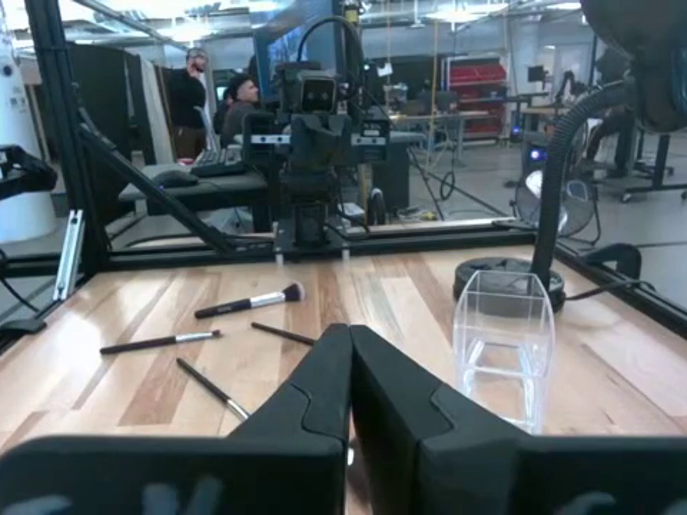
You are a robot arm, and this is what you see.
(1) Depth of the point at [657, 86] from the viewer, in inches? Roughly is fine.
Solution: I'd say 18 in.
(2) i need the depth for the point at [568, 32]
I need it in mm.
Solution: Estimated at 4412 mm.
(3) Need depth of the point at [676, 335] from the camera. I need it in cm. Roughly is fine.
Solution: Close to 49 cm.
